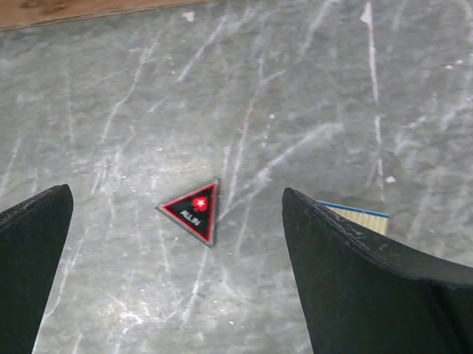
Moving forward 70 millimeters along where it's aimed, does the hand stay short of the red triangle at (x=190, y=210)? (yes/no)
Yes.
